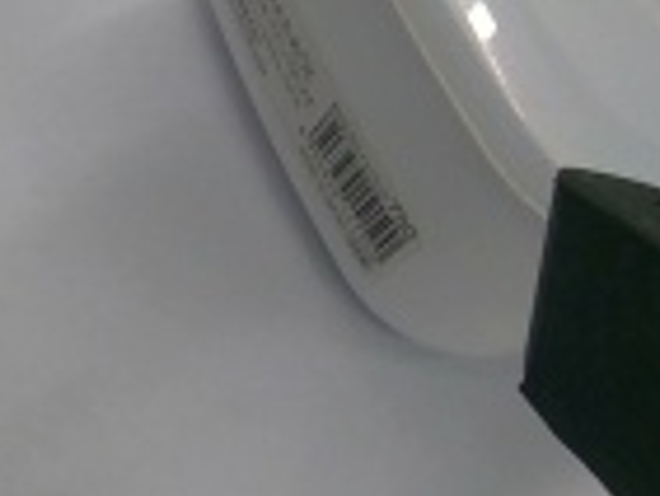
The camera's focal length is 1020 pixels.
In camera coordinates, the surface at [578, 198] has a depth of 0.105 m.
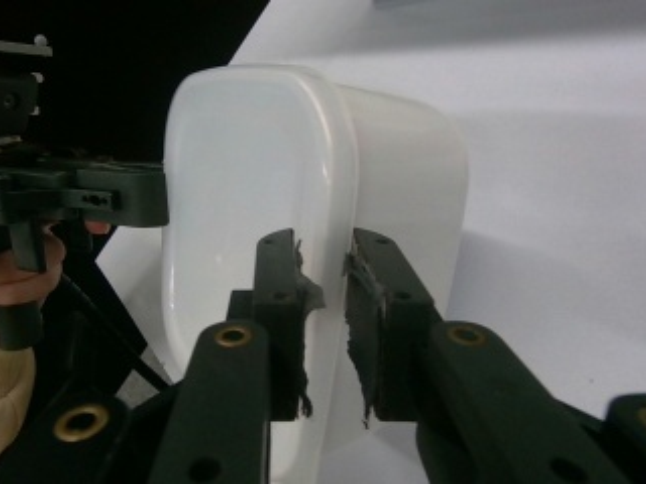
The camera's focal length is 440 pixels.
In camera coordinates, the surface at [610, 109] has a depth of 0.176 m.
